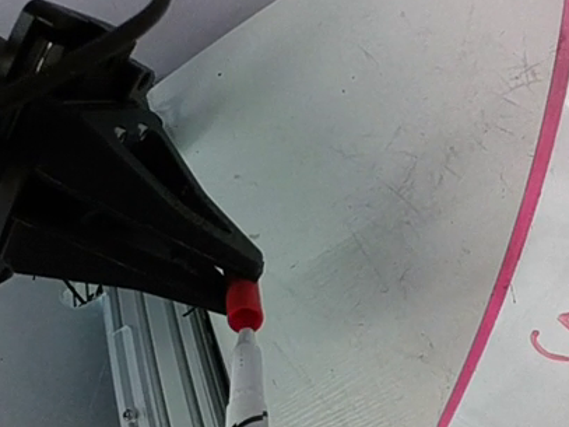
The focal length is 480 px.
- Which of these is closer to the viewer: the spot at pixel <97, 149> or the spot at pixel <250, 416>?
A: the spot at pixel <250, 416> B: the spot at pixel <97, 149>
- A: the spot at pixel <250, 416>
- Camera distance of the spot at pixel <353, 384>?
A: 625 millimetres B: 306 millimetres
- B: 306 millimetres
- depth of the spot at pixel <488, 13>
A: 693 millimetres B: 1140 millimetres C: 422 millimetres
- C: 422 millimetres
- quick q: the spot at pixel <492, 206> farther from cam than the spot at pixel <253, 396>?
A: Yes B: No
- A: Yes
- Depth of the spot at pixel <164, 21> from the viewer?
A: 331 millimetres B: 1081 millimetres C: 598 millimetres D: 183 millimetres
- C: 598 millimetres
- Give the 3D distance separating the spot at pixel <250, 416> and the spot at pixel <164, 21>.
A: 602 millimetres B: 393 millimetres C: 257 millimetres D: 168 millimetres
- A: 602 millimetres
